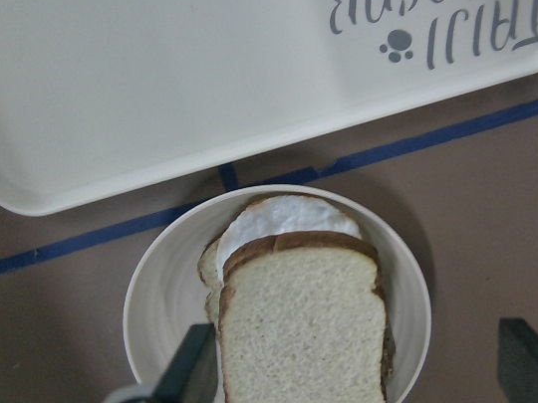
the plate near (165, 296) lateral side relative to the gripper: left
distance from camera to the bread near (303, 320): 28.0 cm
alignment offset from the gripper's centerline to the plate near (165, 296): 11.6 cm left, then 4.8 cm down
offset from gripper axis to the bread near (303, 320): 2.2 cm left, then 5.0 cm down
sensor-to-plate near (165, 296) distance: 31.2 cm
